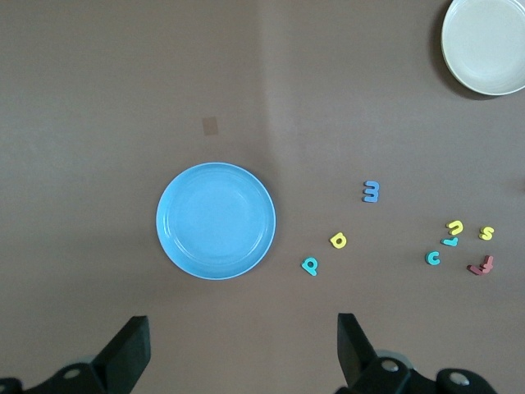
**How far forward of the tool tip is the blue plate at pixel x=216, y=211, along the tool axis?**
about 38.6 centimeters

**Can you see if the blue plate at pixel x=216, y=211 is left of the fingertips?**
yes

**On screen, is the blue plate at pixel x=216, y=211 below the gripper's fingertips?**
no

